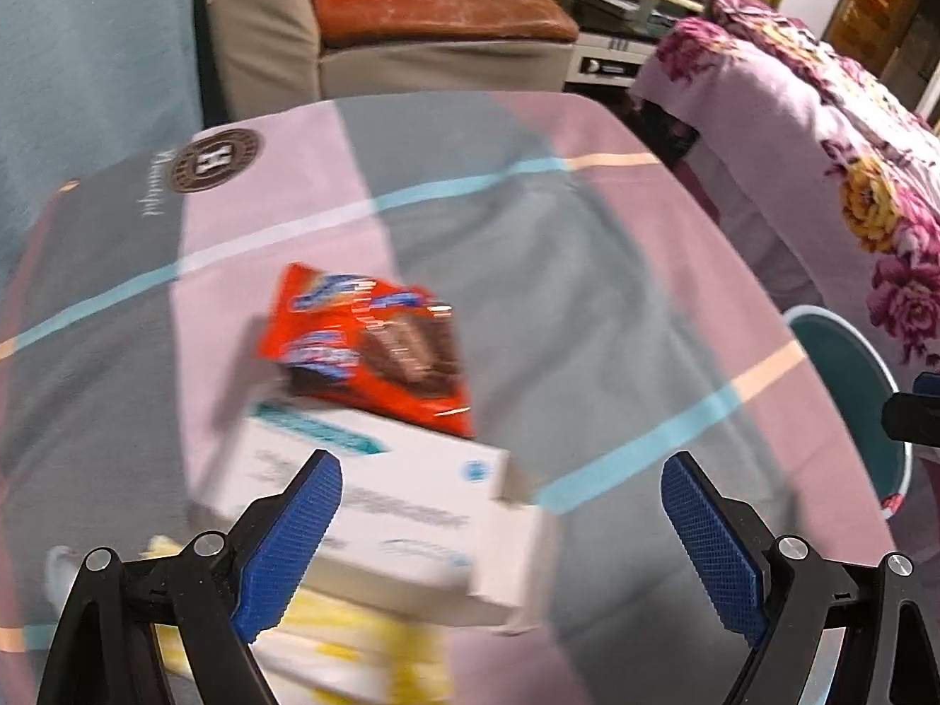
Which way would you flick the red snack wrapper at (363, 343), left or right from the camera's view, to shrink its gap to the round logo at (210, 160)?
Left.
If this image were displayed mirrored, would the round logo show up on the right or left half?
Right.
If the camera's far clipping plane were pulled steadily inward, which of the red snack wrapper or the round logo would get clipped first?
The round logo.
A list sorted from nearest to farthest from the camera puts the red snack wrapper before the round logo. Is that order correct or wrong?
Correct.
